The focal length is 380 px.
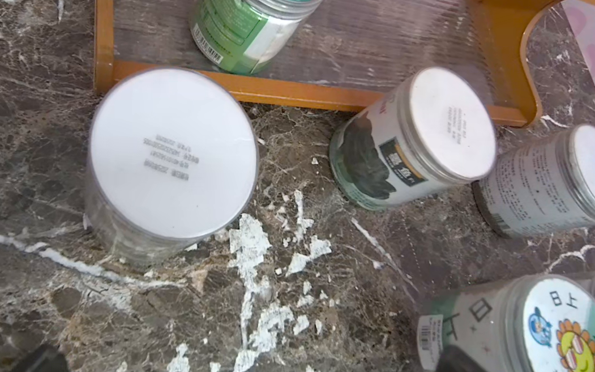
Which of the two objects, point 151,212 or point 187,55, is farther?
point 187,55

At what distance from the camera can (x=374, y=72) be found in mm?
407

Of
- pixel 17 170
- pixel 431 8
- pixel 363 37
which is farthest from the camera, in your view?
pixel 431 8

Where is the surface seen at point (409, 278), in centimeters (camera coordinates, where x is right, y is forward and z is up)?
(9.7, 36.4, -7.5)

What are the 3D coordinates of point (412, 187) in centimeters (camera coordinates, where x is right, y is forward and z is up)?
(8.5, 30.5, 0.1)

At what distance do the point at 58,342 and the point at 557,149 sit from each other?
1.394 feet

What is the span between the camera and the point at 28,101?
0.234m

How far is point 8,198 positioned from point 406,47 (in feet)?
1.332

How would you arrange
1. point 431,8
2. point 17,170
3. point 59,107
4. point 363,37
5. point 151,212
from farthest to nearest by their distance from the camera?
point 431,8, point 363,37, point 59,107, point 17,170, point 151,212

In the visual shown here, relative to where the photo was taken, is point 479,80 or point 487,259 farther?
point 479,80

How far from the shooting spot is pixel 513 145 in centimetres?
50.5

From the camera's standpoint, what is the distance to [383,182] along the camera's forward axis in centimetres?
31.4

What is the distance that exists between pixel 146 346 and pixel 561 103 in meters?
0.628

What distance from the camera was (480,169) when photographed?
0.290m

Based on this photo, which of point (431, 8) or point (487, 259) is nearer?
point (487, 259)

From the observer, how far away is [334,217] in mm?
339

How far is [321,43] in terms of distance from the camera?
379 mm

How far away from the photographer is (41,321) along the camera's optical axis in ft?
0.698

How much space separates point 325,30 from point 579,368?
309 mm

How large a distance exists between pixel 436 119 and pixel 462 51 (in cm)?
25.6

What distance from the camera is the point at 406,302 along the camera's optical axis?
35.5 cm

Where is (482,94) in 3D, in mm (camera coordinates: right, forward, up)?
(221, 489, 107)

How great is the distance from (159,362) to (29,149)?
0.154m
